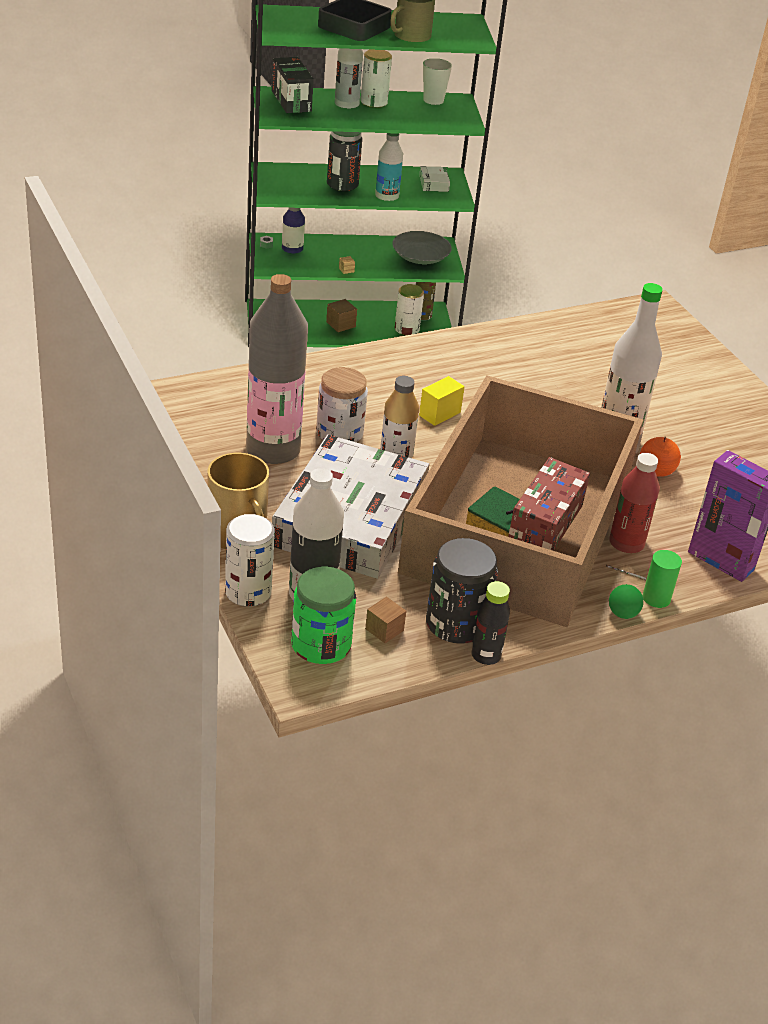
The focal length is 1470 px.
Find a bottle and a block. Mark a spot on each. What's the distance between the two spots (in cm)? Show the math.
Bottle: pixel (636, 362), depth: about 230.1 cm
Block: pixel (441, 400), depth: about 241.7 cm
Gap across the image: about 30.6 cm
Depth gap = 241.7 - 230.1 = 11.6 cm
Straight-line distance = sqrt(gap across the image^2 + depth gap^2) = sqrt(30.6^2 + 11.6^2) = 32.7 cm
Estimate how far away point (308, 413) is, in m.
2.440
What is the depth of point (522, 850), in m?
2.599
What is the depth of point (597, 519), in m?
2.099
